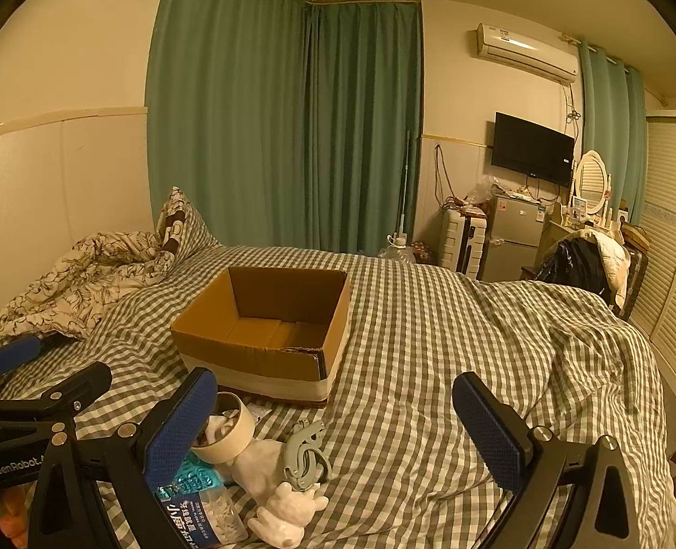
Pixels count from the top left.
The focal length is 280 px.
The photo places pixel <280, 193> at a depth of one hundred eighty-nine centimetres.
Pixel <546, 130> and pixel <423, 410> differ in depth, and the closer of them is pixel <423, 410>.
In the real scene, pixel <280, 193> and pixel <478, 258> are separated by one hundred forty-two centimetres, point to point.
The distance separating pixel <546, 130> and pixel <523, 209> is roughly seventy-eight centimetres.
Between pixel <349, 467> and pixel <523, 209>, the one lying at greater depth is pixel <523, 209>.
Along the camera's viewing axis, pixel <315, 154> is two hundred twenty centimetres out.
